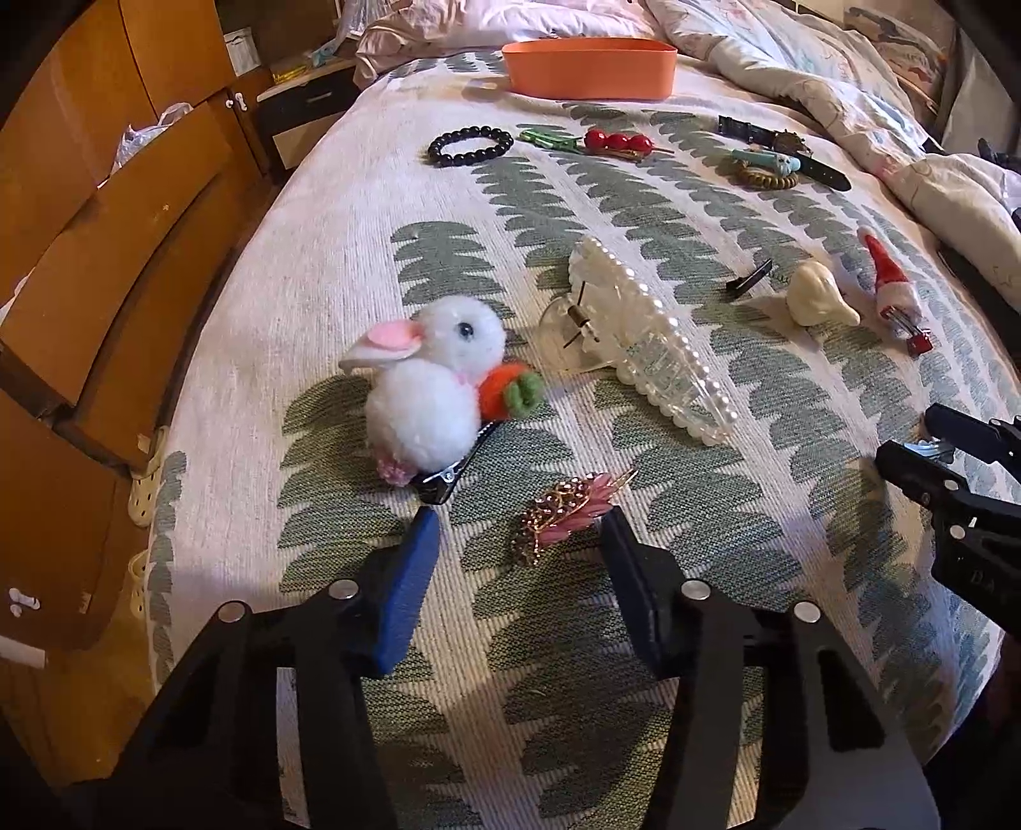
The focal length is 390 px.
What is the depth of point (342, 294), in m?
0.174
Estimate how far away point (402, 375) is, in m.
0.108
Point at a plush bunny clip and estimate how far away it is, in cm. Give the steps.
Location: (445, 376)
Endpoints: (365, 415), (502, 357)
Apparent span = √((502 - 365)² + (415 - 357)²) = 149 px
Actual span ≈ 4.5 cm
Distance = focal length × actual span / apparent span = 390 × 4.5 / 149 = 11.8 cm
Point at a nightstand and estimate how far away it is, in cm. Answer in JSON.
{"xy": [295, 113], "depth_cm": 94.1}
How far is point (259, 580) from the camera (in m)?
0.107
